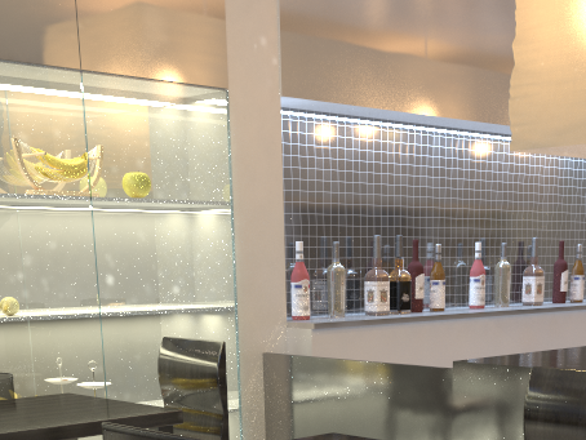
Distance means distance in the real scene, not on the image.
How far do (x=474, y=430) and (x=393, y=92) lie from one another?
102 cm

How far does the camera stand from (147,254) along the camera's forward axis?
7.39 feet

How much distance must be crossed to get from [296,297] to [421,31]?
723 millimetres

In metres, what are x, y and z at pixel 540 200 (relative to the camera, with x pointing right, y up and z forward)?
(0.75, 0.05, 3.39)

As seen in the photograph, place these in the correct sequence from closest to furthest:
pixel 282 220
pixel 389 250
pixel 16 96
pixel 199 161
pixel 16 96 → pixel 199 161 → pixel 282 220 → pixel 389 250

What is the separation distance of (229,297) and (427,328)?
1.93 feet

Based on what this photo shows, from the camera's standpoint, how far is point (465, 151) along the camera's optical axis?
3150mm

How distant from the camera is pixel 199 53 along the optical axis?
237 centimetres

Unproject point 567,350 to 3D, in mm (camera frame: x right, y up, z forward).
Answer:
(576, -261, 2251)

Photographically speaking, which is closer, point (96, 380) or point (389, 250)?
point (96, 380)

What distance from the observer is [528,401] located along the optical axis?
1.49 m

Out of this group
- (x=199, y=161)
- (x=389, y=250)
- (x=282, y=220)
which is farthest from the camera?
(x=389, y=250)

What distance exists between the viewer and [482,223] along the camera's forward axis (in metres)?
3.20

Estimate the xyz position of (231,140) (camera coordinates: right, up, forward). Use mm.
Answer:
(-126, 150, 2430)

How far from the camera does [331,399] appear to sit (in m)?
2.29

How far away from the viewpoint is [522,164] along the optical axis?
333cm

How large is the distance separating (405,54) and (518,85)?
72 cm

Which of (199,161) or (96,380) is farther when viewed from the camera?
(199,161)

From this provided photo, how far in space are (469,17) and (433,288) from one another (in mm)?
657

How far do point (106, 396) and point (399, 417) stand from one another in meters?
0.59

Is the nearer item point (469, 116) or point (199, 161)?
point (199, 161)

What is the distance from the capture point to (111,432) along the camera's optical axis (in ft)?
3.33

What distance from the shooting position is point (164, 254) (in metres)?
2.28
